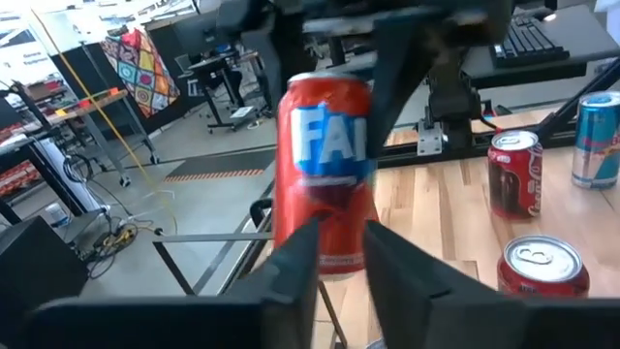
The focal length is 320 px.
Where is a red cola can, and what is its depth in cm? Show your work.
Pixel: (324, 165)
Endpoints: (325, 72), (325, 275)
Size in pixels = 275 - 72 = 203 px
Actual size ~ 11.7 cm
Distance = focal length * actual size / size in pixels = 320 * 11.7 / 203 = 18.4 cm
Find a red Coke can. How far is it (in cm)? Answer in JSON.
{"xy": [541, 268], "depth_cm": 25.6}
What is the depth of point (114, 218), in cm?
297.0
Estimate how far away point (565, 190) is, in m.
0.485
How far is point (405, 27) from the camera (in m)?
0.161
